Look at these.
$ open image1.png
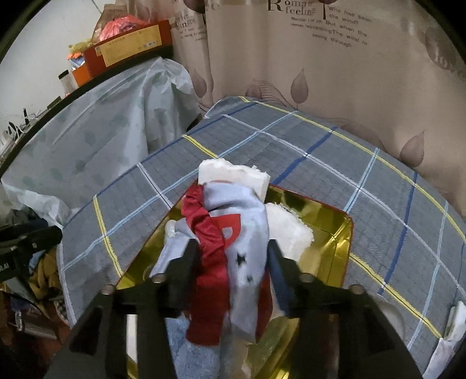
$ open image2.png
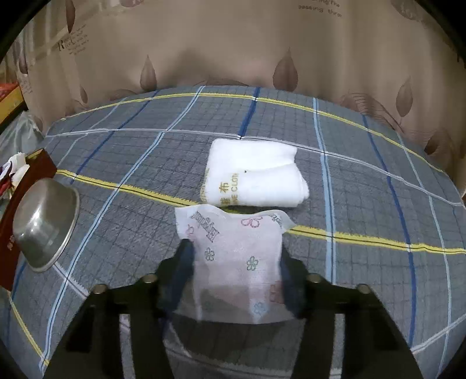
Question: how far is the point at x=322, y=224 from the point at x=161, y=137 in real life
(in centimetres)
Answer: 21.5

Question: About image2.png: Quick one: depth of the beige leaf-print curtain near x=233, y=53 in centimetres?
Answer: 24.5

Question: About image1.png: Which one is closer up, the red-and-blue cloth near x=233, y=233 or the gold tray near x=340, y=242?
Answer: red-and-blue cloth

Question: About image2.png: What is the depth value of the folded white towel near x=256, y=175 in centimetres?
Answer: 13.4

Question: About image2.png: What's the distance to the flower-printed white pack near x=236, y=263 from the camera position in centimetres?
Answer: 10.5

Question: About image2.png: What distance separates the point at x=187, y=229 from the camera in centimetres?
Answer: 12.4

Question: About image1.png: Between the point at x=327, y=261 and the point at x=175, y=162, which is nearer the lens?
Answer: point at x=327, y=261

